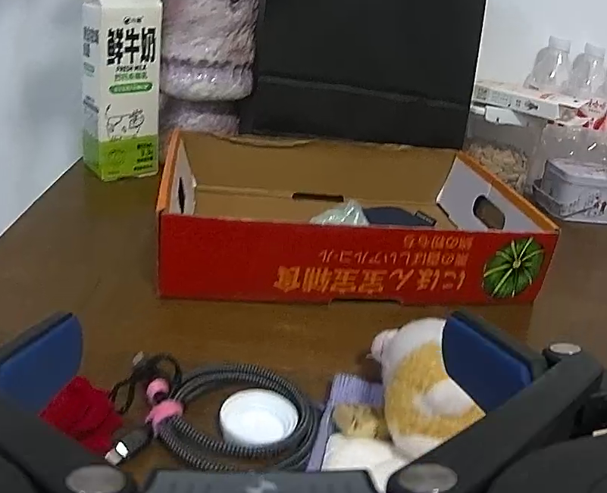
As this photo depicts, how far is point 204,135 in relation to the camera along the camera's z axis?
587 millimetres

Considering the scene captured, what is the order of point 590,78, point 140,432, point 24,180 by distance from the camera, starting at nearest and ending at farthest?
point 140,432, point 590,78, point 24,180

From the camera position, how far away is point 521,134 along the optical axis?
2.184ft

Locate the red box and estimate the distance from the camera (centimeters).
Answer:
(358, 272), 42.8 centimeters

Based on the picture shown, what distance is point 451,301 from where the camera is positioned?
1.501 ft

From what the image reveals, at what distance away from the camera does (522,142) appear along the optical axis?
26.56 inches

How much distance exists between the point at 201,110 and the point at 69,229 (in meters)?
0.224

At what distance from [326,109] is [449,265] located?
0.919 feet

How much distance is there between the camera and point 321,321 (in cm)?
41.8

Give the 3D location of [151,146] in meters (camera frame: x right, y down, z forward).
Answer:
(-0.175, -0.114, 0.628)

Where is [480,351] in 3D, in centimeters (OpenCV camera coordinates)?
(4.0, 2.4, 12.3)

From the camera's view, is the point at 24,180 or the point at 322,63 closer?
the point at 322,63

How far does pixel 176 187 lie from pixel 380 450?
0.297m

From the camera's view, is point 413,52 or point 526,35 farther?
point 526,35

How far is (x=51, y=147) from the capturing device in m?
0.765

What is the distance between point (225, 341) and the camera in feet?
1.251

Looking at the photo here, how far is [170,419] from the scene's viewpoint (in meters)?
0.282

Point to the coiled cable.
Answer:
[221,417]
